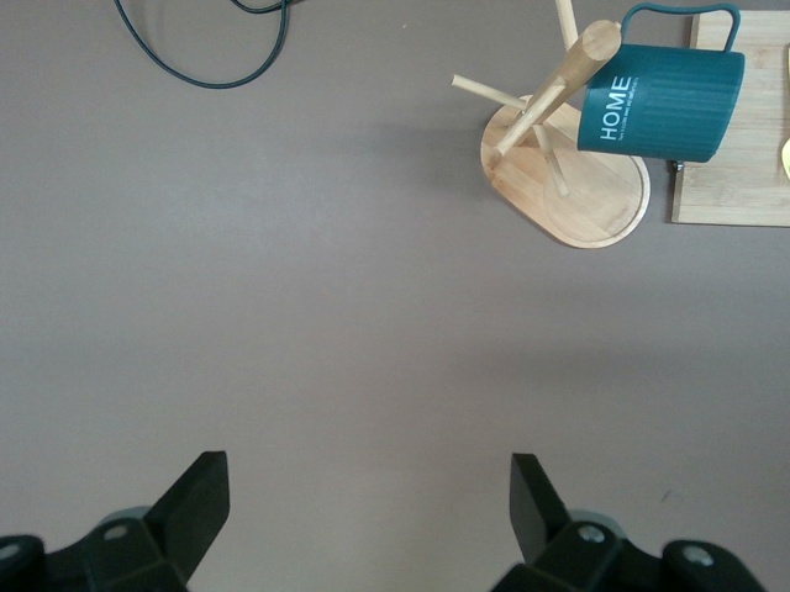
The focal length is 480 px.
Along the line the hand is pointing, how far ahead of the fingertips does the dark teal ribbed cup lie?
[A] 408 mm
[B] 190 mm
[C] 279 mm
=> B
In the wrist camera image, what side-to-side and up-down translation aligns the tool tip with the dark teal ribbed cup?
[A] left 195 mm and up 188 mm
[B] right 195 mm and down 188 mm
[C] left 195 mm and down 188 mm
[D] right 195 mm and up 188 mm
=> D
